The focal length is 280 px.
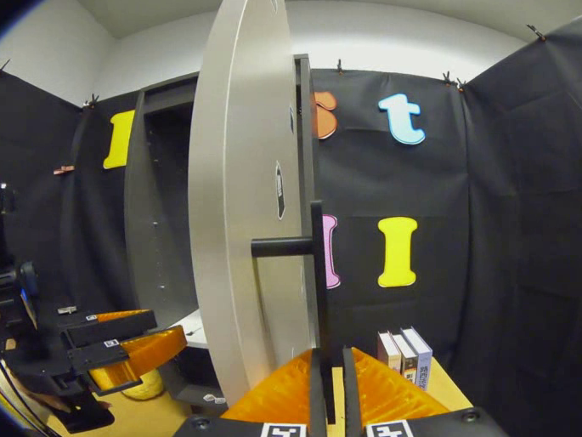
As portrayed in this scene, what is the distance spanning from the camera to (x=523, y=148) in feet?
2.08

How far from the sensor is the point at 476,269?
2.790ft

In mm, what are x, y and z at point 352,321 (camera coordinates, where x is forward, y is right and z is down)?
(937, 220, 438)

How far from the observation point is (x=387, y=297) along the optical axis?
930mm

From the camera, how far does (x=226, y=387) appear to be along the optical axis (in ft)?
0.32

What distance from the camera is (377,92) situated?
97.4cm

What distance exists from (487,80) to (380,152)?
0.60 meters

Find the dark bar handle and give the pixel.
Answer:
[317, 290]

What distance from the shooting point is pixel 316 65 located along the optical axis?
1101 millimetres

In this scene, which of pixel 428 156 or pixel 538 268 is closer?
pixel 538 268

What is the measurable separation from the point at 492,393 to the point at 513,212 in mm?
812

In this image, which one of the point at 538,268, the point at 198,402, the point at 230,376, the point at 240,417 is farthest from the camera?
the point at 538,268

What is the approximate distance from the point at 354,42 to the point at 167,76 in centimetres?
97.3

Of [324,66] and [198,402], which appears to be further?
[324,66]

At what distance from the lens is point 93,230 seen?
0.92m

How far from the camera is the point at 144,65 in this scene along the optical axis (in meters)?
1.16

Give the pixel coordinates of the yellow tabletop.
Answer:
(139,429)

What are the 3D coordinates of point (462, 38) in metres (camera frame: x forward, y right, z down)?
(1.097, 1.004, -1.308)

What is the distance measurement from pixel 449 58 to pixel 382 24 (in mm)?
442
